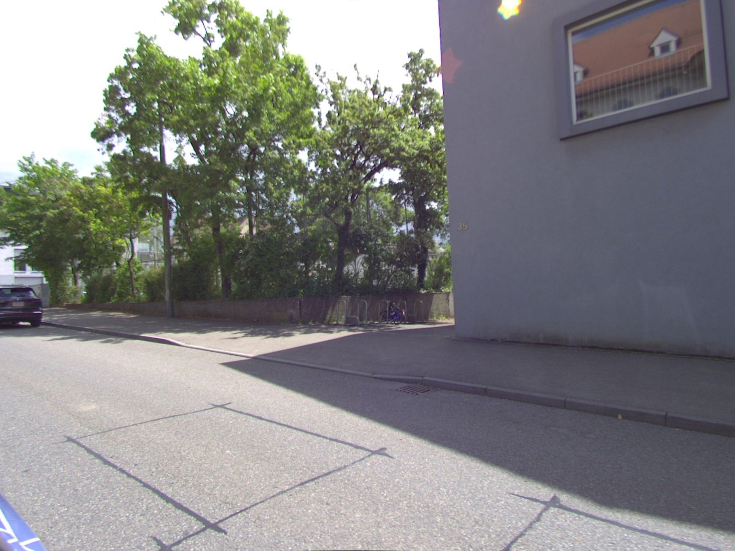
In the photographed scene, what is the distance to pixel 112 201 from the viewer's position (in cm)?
2196

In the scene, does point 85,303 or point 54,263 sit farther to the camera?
point 54,263

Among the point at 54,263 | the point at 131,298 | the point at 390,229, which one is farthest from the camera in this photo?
the point at 54,263

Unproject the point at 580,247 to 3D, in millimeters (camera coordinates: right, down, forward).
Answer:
(4133, -522, 9009)

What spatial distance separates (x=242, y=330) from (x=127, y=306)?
12802mm

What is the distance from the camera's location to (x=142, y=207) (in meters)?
22.3

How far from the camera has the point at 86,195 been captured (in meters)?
24.3

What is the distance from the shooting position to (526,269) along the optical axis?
381 inches

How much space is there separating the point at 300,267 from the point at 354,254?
2362 millimetres

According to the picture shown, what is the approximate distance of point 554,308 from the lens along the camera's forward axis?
30.5 ft

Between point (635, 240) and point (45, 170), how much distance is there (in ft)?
114

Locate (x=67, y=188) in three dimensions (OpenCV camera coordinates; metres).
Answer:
(-19.71, -5.55, 29.56)

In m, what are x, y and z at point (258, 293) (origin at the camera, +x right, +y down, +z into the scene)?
(-3.88, 0.64, 16.20)

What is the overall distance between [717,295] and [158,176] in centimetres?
1834

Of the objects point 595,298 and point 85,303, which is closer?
point 595,298

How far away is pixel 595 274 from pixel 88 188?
27983 mm

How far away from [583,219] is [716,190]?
2049 mm

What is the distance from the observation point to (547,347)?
28.5 feet

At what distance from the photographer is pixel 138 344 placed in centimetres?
1140

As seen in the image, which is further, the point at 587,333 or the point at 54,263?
the point at 54,263

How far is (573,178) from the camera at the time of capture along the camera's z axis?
908cm

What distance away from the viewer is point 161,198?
2012cm

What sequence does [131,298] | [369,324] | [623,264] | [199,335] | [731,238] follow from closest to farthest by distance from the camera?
[731,238] → [623,264] → [199,335] → [369,324] → [131,298]
